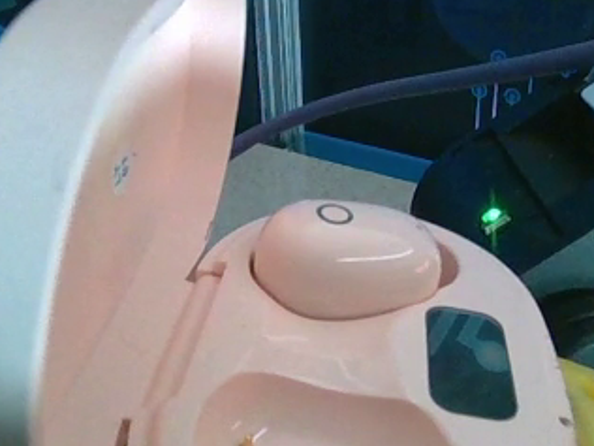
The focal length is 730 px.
Q1. Let me know whether the pink earbud seen at (333,260) exceeds 1 cm in width. Return a boolean.
A1. True

Q2. i need the depth for the charging case seen at (70,157)
A2. 4.1 cm.

